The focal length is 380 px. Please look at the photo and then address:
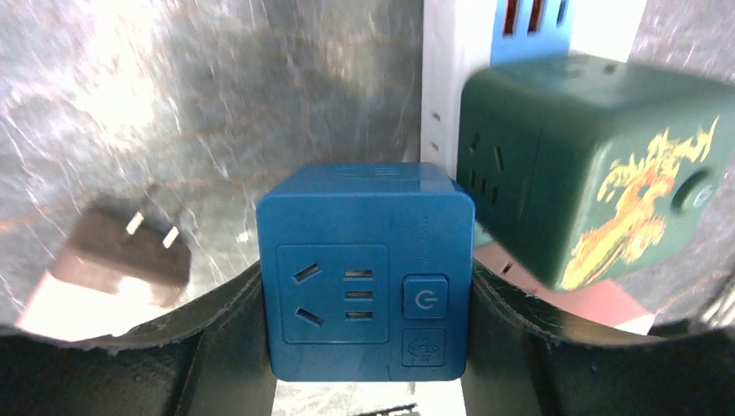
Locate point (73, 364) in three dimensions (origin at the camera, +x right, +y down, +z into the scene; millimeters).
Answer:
(-36, 18, 44)

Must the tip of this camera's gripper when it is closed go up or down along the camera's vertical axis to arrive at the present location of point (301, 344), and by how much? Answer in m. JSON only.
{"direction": "down", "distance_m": 0.021}

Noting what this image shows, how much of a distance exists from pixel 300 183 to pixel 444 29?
73 millimetres

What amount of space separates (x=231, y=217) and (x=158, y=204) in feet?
0.092

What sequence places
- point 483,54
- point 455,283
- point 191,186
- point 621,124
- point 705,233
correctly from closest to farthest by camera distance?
point 621,124 < point 455,283 < point 483,54 < point 191,186 < point 705,233

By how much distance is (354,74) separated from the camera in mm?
145

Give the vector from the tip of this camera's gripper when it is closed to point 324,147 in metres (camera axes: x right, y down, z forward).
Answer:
(-0.018, -0.044, 0.008)

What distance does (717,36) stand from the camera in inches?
7.85

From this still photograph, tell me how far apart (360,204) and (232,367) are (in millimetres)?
49

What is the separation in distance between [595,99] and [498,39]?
0.046m

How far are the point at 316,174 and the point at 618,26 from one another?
124 mm

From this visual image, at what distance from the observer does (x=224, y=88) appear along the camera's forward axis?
5.20 inches

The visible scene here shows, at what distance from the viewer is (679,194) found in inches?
3.96

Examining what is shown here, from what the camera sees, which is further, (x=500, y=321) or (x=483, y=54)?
(x=483, y=54)

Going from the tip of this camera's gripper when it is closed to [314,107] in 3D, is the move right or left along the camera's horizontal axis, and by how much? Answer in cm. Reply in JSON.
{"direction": "left", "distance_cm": 2.1}

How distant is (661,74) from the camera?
104 mm

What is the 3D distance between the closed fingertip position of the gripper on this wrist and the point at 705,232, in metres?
0.325

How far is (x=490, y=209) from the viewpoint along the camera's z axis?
0.126 metres

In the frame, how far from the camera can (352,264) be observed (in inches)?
4.04

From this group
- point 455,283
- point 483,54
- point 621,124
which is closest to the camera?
point 621,124

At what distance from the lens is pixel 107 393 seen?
0.166ft

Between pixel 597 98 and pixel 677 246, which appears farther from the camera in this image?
pixel 677 246

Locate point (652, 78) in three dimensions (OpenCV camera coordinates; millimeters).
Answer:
(76, -36, 102)

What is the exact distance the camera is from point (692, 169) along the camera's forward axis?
9.8cm

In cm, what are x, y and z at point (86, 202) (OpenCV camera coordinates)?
(-10.5, -0.2, 13.6)

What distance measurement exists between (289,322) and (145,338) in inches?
1.74

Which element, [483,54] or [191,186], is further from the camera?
[191,186]
